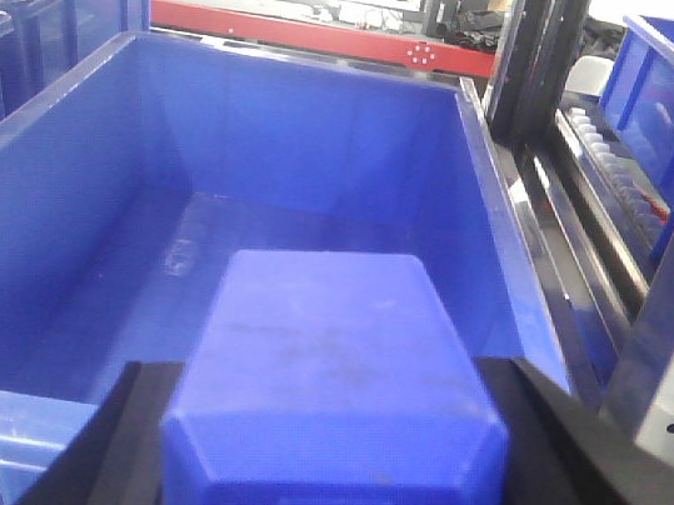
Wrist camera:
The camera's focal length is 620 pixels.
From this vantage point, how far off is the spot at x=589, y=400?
Looks like 0.524 m.
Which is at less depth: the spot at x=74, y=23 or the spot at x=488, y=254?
Should be the spot at x=488, y=254.
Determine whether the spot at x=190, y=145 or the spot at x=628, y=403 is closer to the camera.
It looks like the spot at x=628, y=403 is nearer.
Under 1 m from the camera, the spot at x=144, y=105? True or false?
True
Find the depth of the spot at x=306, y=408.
About 0.071 m.
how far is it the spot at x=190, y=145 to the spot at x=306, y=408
About 0.634 m apart.
